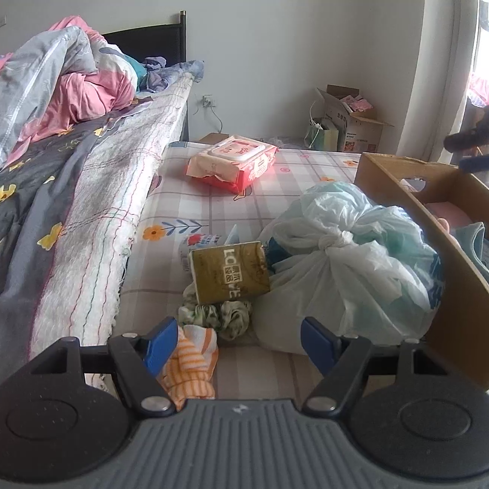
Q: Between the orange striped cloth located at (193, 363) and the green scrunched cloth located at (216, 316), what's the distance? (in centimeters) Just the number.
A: 5.3
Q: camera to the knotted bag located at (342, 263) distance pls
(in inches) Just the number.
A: 9.7
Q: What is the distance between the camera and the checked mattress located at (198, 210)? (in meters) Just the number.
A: 0.456
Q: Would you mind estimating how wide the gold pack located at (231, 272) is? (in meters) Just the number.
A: 0.074
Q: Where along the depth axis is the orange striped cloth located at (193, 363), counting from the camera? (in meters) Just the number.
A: 0.220
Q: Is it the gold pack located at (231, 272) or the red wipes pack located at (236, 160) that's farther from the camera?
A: red wipes pack
